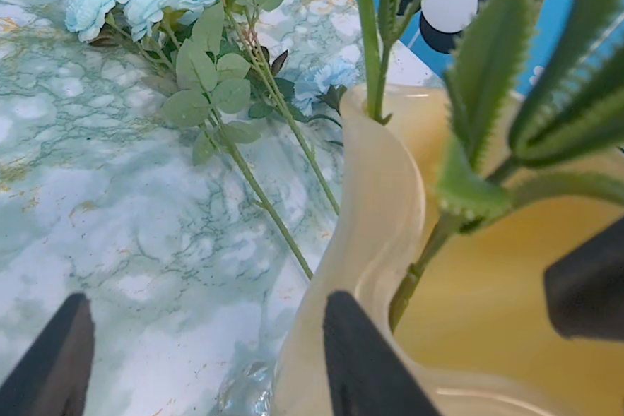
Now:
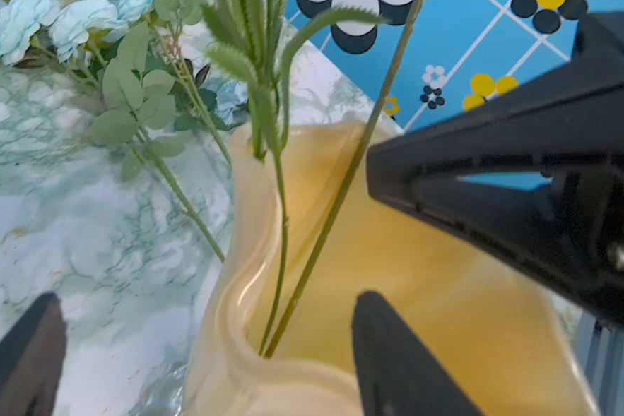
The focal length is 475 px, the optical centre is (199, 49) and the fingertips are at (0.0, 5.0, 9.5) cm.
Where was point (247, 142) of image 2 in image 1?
[362, 107]
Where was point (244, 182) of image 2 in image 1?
[363, 152]
